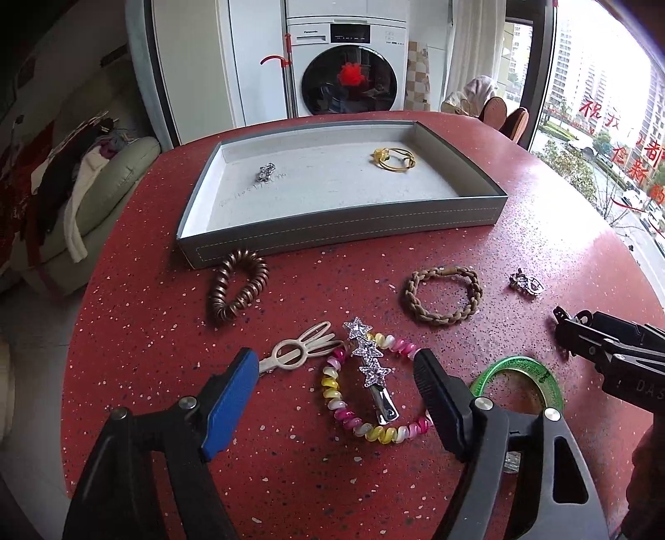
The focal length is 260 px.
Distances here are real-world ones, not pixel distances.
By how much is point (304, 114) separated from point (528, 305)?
1326 mm

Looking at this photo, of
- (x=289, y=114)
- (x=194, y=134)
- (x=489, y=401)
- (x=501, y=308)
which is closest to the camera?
(x=489, y=401)

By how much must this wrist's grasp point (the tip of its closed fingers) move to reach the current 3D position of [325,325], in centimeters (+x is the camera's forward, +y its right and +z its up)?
(3.0, -0.6, 0.9)

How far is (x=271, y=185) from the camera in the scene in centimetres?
25.7

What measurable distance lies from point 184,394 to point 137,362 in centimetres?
5.5

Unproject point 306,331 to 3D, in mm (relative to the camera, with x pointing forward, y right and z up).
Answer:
(154, -17, -29)

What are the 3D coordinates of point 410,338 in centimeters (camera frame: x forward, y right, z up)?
(15.4, 4.7, -3.4)

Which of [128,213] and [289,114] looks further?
[289,114]

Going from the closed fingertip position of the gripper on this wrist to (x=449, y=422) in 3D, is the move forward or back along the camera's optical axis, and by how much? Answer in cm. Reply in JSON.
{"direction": "back", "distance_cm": 6.2}

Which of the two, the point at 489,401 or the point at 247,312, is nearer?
the point at 489,401

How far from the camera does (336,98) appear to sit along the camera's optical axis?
105.6cm

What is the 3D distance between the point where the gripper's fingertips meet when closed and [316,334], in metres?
0.03

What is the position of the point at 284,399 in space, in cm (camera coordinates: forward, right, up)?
(13.2, -2.9, -6.5)

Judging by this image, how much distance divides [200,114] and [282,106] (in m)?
0.48

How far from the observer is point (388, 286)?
17.8 centimetres

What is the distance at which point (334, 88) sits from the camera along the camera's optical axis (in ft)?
3.31

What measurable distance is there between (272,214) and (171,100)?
1.00 metres

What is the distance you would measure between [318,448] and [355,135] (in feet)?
1.20

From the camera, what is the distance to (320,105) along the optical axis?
3.528ft

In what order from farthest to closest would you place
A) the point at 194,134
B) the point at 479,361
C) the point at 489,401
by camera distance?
1. the point at 194,134
2. the point at 479,361
3. the point at 489,401

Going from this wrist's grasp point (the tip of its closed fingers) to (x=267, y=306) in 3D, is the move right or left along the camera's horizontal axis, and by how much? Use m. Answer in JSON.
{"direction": "left", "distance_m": 0.046}

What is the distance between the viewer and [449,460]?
0.346ft

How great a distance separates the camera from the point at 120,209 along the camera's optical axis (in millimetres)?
653

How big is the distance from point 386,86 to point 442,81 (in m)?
0.46

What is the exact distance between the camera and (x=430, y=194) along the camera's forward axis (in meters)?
0.24

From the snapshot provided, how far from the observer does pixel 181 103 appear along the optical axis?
27.38 inches
